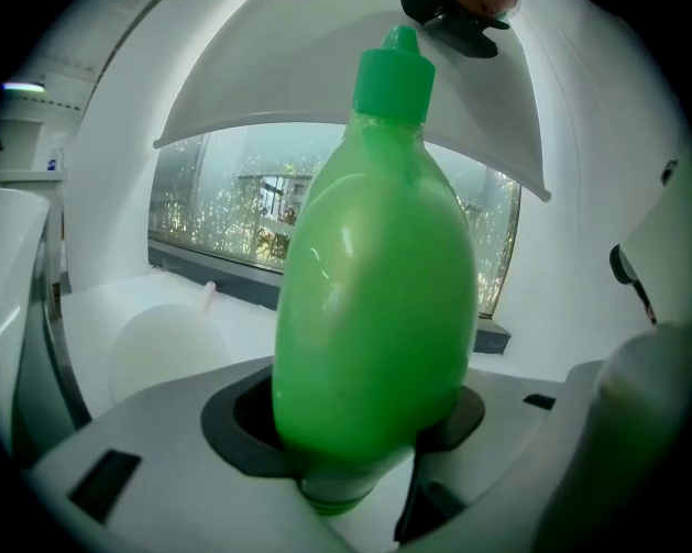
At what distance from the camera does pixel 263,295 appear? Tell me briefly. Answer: That's 27.8cm.
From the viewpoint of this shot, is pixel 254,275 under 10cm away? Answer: no
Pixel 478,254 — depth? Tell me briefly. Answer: Somewhere near 32.2cm.
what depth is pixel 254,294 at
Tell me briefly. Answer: Approximately 28.0cm.
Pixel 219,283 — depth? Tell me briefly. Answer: Pixel 219,283 sits about 28.8cm away.
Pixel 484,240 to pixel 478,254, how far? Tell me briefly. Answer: roughly 3.7cm
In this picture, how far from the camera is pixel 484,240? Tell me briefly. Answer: Roughly 31.2cm.
